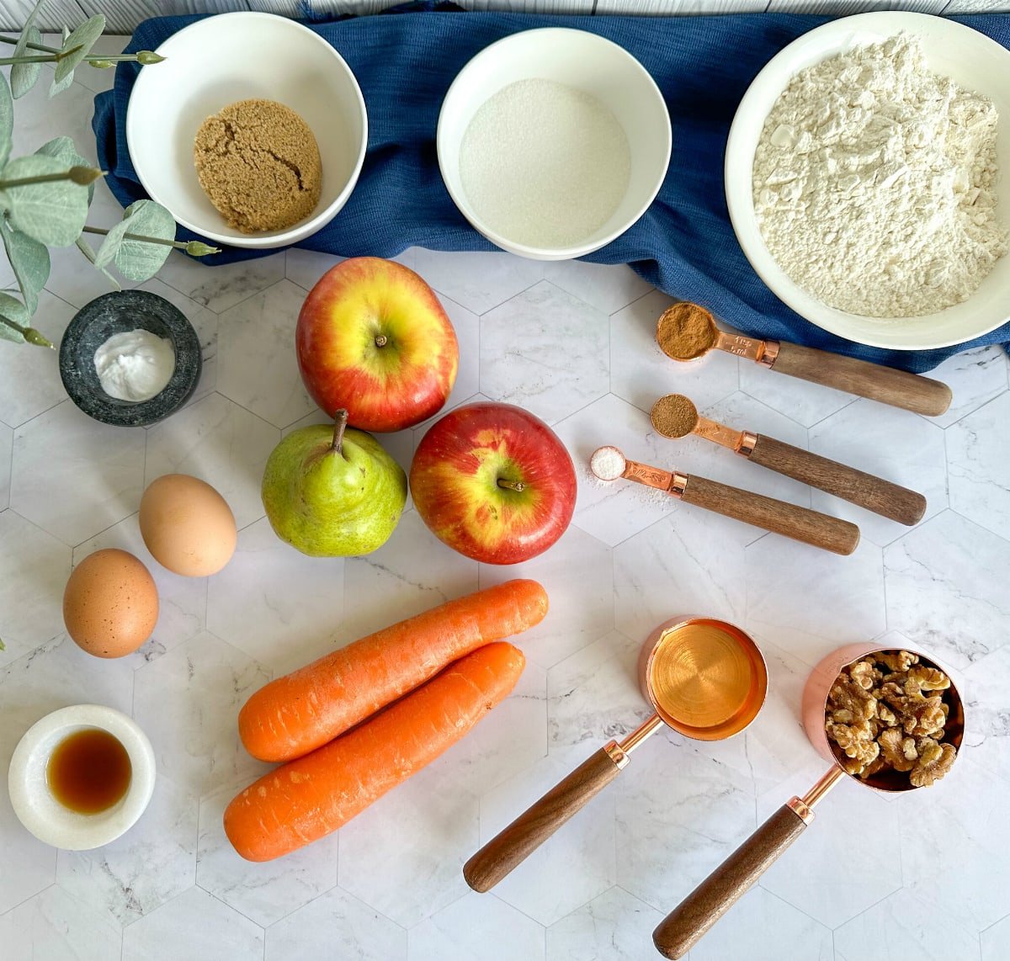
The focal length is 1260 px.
The z-distance from the camera to the copper measuring cup at [681, 699] is 0.633 m.
Measured point to point, the white ceramic bowl at [227, 81] and the copper cup of walnuts at [884, 714] are 0.461 m apart.
Looking through the camera, the copper cup of walnuts at [884, 714] is about 0.618 m away.
The camera is separated from the white ceramic bowl at [227, 81] by 0.653 m.
From the lens, the orange carrot at [380, 668] is about 0.637 m away.
